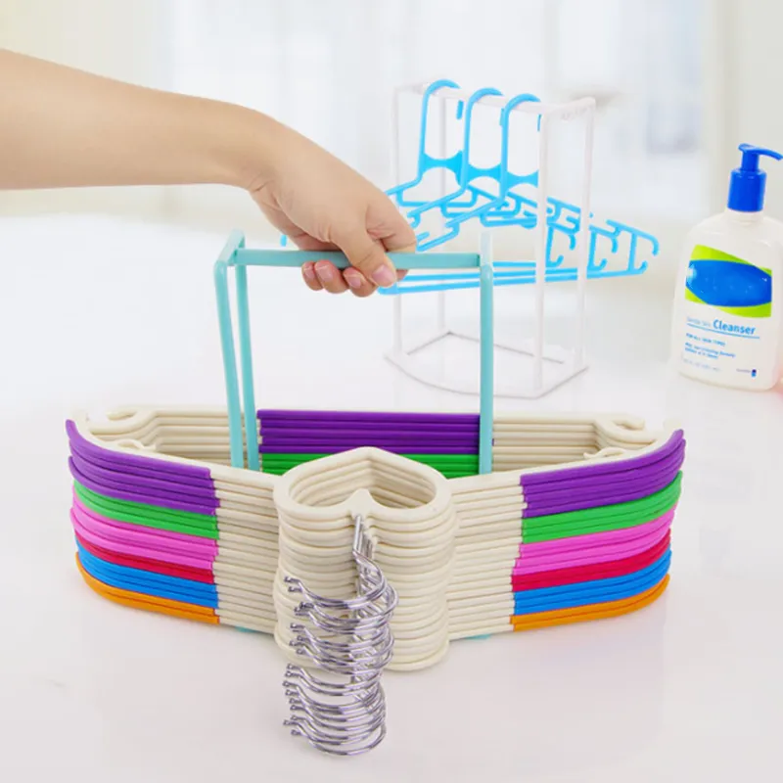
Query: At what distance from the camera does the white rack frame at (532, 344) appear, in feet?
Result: 6.0 feet
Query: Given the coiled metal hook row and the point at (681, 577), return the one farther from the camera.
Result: the point at (681, 577)
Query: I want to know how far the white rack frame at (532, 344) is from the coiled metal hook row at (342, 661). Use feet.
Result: 2.4 feet
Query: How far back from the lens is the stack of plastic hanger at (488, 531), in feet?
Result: 4.0 feet
